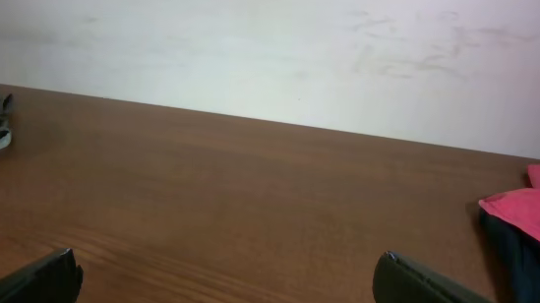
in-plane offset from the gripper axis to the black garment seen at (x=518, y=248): 11.5 inches to the right, 5.9 inches down
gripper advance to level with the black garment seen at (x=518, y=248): 7.0 inches
